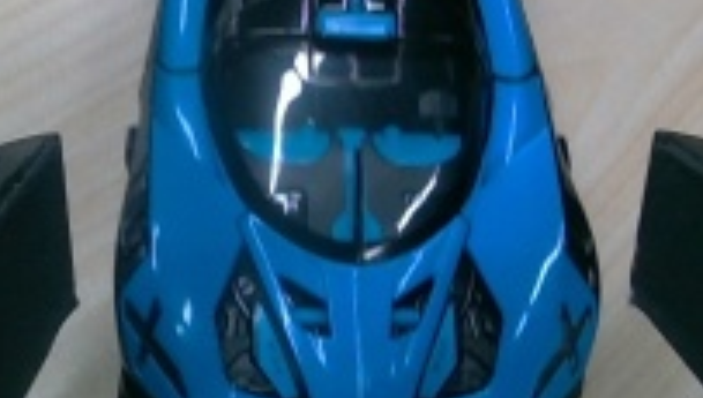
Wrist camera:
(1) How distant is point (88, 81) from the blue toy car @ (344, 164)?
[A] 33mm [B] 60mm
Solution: B
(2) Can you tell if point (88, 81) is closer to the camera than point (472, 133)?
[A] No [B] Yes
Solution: A
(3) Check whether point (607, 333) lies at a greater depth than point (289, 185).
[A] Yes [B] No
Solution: A
